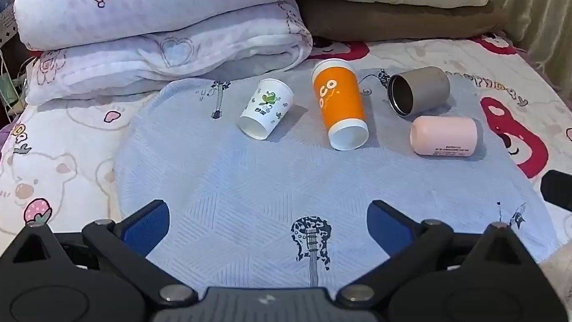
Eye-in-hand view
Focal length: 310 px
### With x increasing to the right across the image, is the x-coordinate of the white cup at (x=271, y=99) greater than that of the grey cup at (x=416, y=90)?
no

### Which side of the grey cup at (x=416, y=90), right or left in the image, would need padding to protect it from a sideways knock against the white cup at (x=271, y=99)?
left

